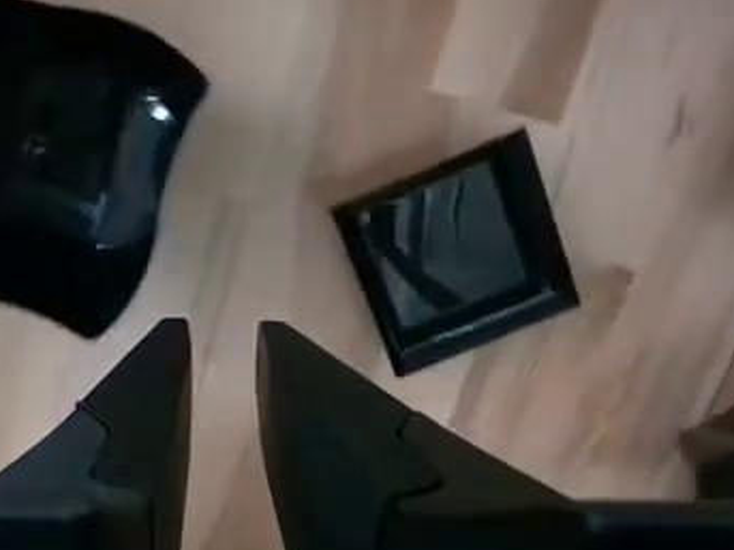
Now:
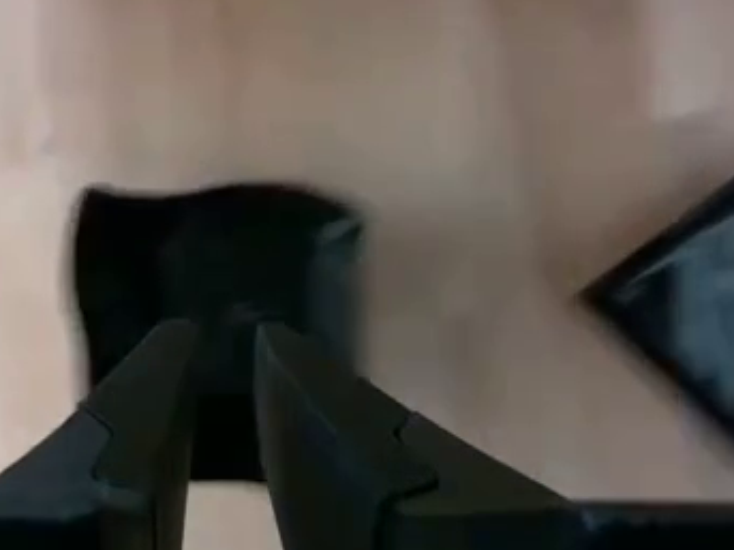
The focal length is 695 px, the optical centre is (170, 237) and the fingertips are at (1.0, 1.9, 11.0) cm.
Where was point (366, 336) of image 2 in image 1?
[161, 205]
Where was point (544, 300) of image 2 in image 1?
[300, 206]
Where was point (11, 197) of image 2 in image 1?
out of view
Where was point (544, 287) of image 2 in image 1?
[303, 195]
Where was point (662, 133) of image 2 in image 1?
[424, 101]
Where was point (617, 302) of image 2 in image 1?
[357, 221]
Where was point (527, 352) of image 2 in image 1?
[274, 243]
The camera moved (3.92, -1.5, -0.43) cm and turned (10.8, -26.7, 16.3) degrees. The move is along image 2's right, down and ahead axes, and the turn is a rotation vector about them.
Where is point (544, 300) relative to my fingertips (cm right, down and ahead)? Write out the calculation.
Same point in image 1: (300, 206)
Lens distortion: small
With the camera's turn undone = (300, 206) rotated by (-10.8, 26.7, -16.3) degrees = (699, 248)
Disparity in x = 699 - 544 = 155 px
Pixels from centre = 699 - 170 = 529 px
Depth = (focal length * move right - pixels from centre * move ahead) / disparity = (695 * 3.92 - 529 * (-0.43)) / 155 = (2724.4 - (-227.47)) / 155 = 2951.87 / 155 = 19.0 cm
Right of the camera = (x - centre x) * depth / focal length = (544 - 170) * 19.0 / 695 = 10.2 cm
Down from the camera = (y - centre y) * depth / focal length = (300 - 237) * 19.0 / 695 = 1.7 cm
Offset = (right, down, depth) - fingertips = (10.2, 1.7, 19.0) - (1.0, 1.9, 11.0) = (9.2, -0.2, 8.0) cm
Between the fingers? no
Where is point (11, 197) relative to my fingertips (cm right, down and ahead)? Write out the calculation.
Same point in image 1: out of view, so can't triangulate
Depth by eye: about 25.9 cm
Right of the camera = (x - centre x) * depth / focal length = (11 - 170) * 25.9 / 695 = -5.9 cm
Down from the camera = (y - centre y) * depth / focal length = (197 - 237) * 25.9 / 695 = -1.5 cm
Offset = (right, down, depth) - fingertips = (-5.9, -1.5, 25.9) - (1.0, 1.9, 11.0) = (-6.9, -3.4, 14.9) cm
Between the fingers? no
